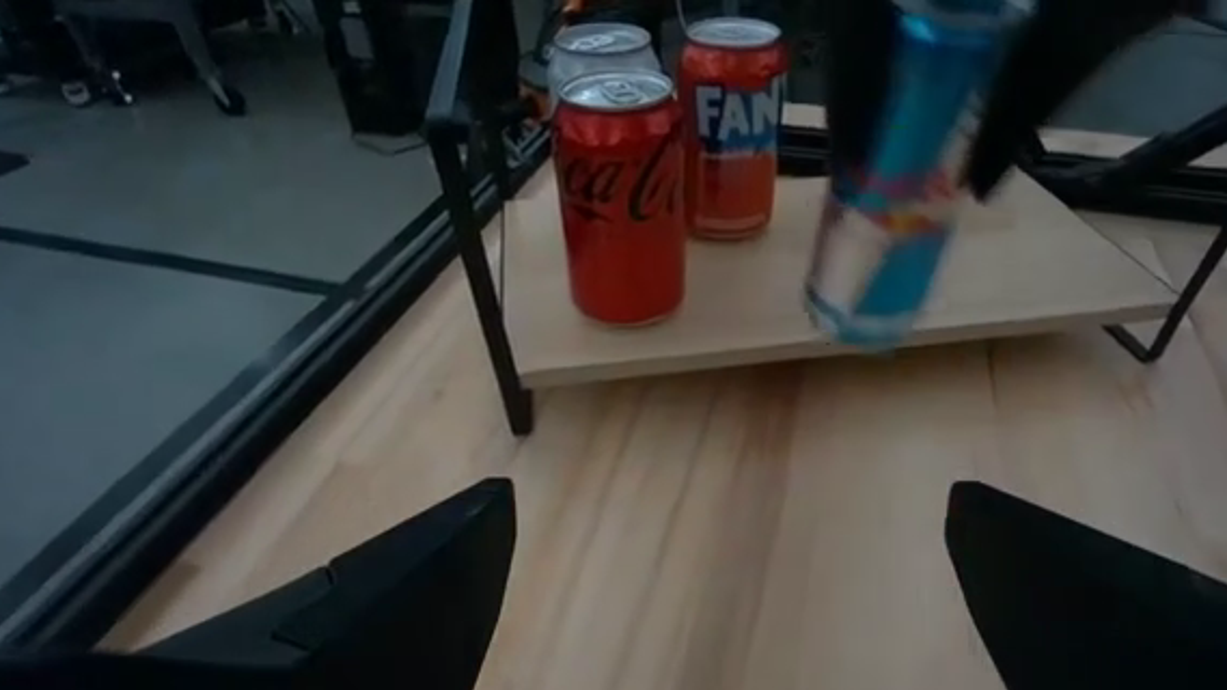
The longest side of the red cola can seen at 624,195 is approximately 5 inches.
The camera sees the silver can seen at 602,44 at a depth of 15 inches.
Between the red cola can seen at 624,195 and the Fanta can seen at 732,119, the lens is nearest to the red cola can.
